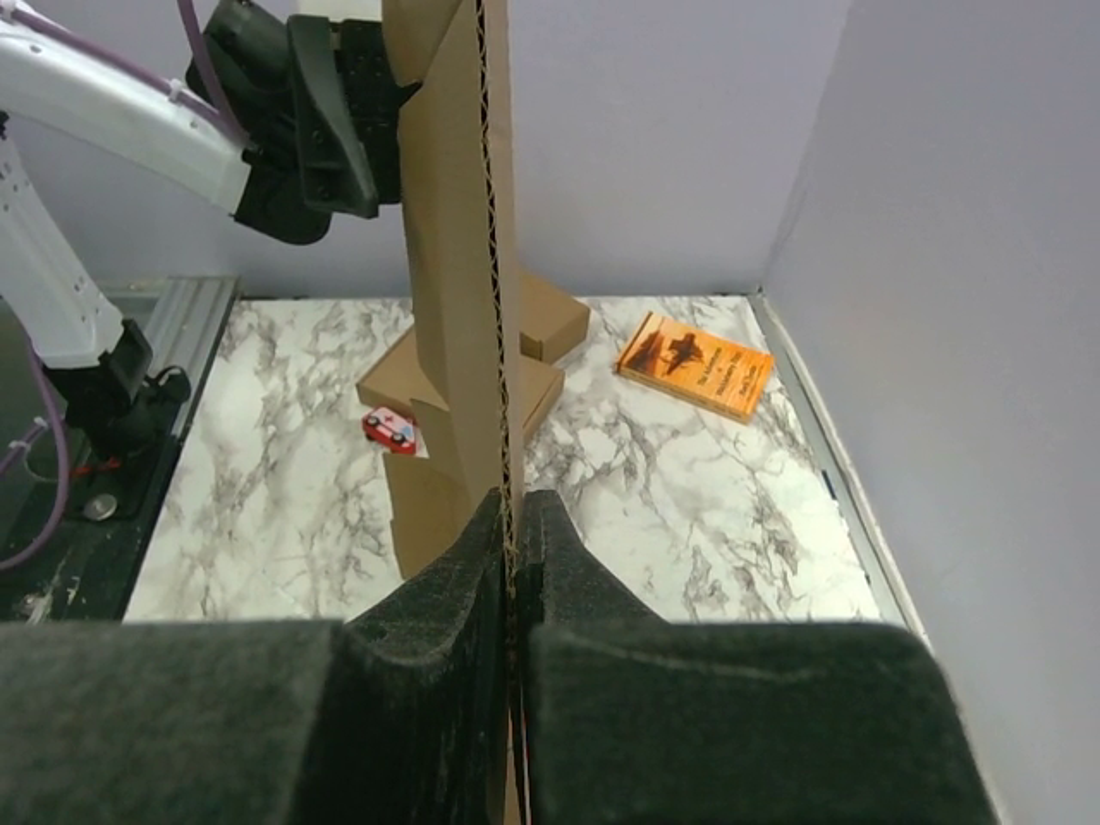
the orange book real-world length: 17cm
